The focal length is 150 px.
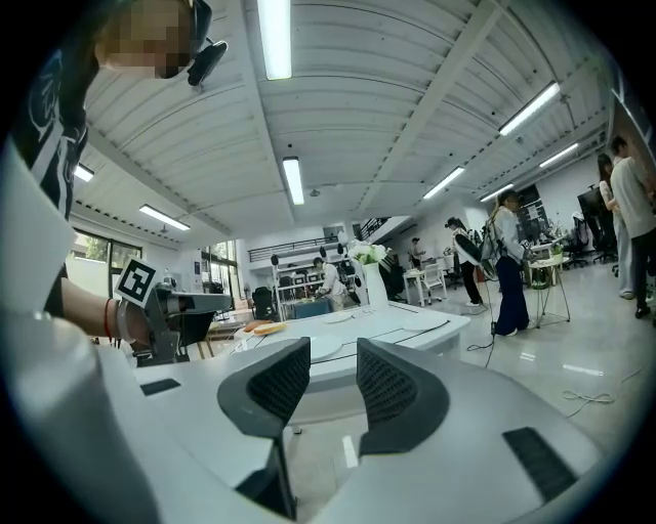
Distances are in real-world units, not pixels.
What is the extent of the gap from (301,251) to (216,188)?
2.322 metres

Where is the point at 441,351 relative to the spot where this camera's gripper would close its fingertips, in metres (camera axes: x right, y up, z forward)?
(0.314, -0.193, 0.237)

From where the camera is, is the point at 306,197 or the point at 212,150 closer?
the point at 212,150

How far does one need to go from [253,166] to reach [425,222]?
16.749 feet

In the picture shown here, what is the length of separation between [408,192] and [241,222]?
4.569 m

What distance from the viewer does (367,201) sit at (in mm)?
3784

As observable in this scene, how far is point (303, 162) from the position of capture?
225.6cm

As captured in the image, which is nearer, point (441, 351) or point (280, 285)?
point (441, 351)

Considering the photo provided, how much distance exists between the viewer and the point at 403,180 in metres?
3.152

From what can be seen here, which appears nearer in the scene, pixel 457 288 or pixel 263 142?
pixel 263 142

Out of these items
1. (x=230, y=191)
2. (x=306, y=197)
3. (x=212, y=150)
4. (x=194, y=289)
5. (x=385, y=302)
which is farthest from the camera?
(x=194, y=289)

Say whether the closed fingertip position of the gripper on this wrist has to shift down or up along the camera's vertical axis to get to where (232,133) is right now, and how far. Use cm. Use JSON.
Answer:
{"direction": "up", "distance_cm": 165.9}

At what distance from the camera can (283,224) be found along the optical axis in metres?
4.216

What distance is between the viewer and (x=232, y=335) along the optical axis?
311.5 cm

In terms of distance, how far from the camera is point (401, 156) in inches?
82.43

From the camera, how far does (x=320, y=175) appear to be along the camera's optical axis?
8.797 ft

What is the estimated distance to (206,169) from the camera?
5.716 feet

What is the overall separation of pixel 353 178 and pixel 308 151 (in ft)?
3.967

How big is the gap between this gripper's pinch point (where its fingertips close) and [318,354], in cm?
32.0

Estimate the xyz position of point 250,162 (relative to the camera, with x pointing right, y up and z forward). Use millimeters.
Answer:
(-1224, 1546, 1928)

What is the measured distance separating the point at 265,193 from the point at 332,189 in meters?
1.429

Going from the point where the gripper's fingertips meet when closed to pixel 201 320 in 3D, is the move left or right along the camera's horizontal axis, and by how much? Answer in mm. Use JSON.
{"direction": "left", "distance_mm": 218}

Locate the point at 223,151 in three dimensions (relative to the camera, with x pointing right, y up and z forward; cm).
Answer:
(-146.8, 153.6, 157.5)

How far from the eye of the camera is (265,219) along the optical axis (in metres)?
3.894

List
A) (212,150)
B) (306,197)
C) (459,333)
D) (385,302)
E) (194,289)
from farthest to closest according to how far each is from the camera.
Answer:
(194,289) → (306,197) → (212,150) → (385,302) → (459,333)

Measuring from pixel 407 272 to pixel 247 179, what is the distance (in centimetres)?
398.6

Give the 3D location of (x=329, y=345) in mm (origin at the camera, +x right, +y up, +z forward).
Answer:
(-6, -236, 416)
